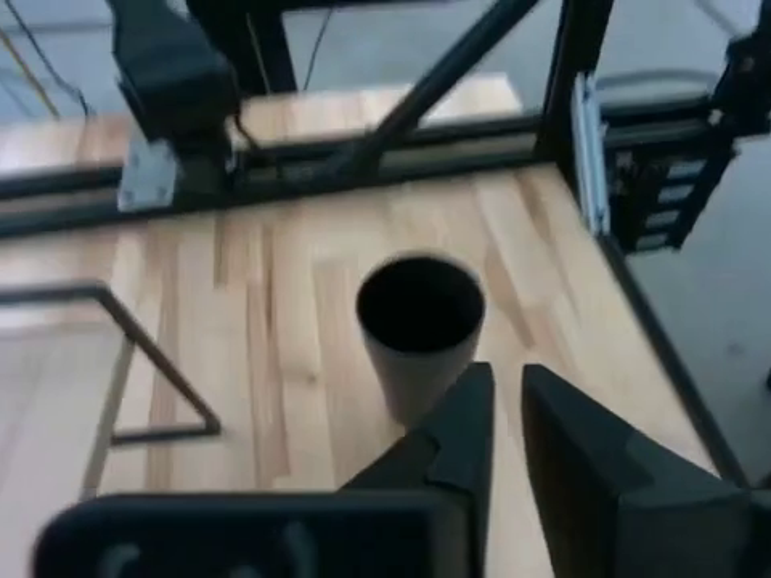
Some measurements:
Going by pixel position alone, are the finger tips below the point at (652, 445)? No.
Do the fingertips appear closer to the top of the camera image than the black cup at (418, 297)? No.
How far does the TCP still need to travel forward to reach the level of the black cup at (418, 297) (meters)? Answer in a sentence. Projected onto the approach axis, the distance from the fingertips to the black cup at (418, 297) comes to 0.231 m.
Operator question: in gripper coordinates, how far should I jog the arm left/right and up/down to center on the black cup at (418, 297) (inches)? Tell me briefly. You'd move 1.6 in to the left and 2.6 in down.
